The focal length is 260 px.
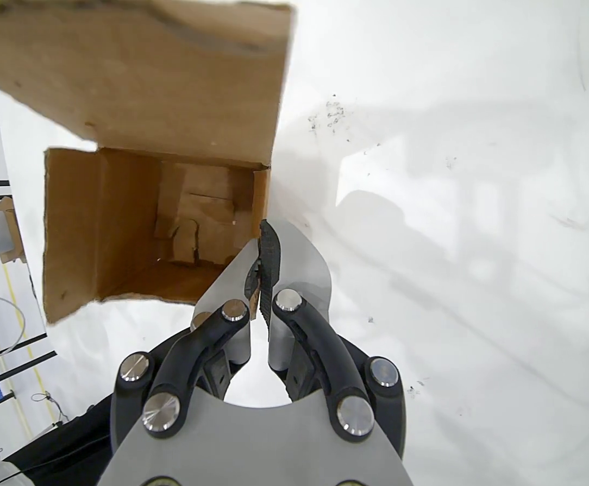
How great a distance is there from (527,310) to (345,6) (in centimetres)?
21.0

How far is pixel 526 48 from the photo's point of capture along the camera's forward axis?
0.126 meters

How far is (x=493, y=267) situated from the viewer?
0.154 meters

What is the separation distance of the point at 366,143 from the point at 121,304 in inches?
12.97

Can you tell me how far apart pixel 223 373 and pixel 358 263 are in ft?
0.412

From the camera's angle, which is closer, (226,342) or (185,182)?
(226,342)

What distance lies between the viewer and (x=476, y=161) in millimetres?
147

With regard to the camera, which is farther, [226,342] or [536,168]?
[536,168]

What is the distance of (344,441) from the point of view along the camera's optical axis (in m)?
0.056

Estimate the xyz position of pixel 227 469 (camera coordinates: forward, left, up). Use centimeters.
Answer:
(4.9, 1.3, -4.4)

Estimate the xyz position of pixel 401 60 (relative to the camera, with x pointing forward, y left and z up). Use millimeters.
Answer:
(149, -62, 107)

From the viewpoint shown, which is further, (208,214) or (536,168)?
(208,214)

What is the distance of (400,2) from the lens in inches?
5.61

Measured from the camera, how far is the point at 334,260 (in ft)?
0.627

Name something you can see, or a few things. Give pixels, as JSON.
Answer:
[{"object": "carton", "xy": [155, 119]}]

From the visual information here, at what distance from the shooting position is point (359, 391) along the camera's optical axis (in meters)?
0.064

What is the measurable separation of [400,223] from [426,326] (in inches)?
2.70

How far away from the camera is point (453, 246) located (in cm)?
16.0
